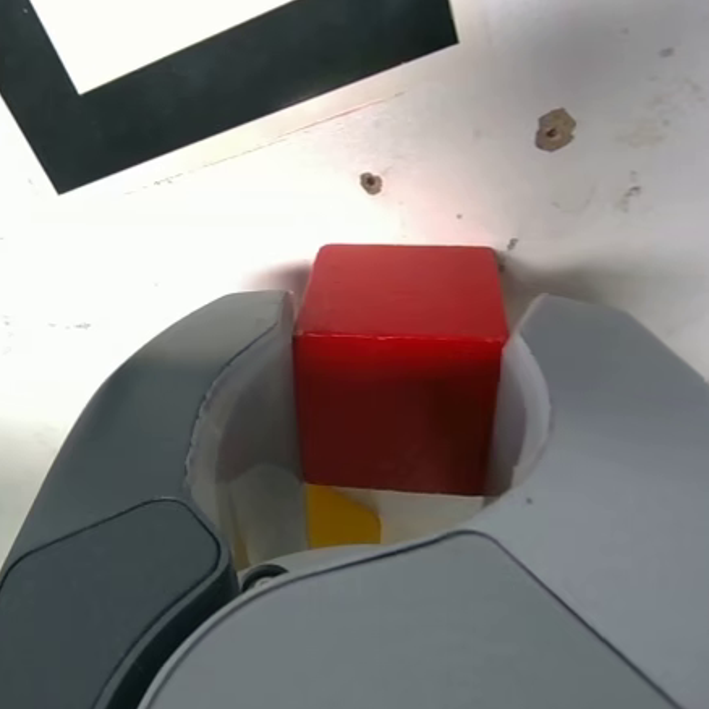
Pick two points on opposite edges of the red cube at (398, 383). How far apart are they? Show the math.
True size ~ 5.4 cm
Opposite edges: (393, 489), (405, 247)
Apparent size = sqrt((405 - 393)**2 + (489 - 247)**2) = 242 px
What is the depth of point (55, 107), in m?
0.142
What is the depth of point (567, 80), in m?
0.122
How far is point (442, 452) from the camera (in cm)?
12.5
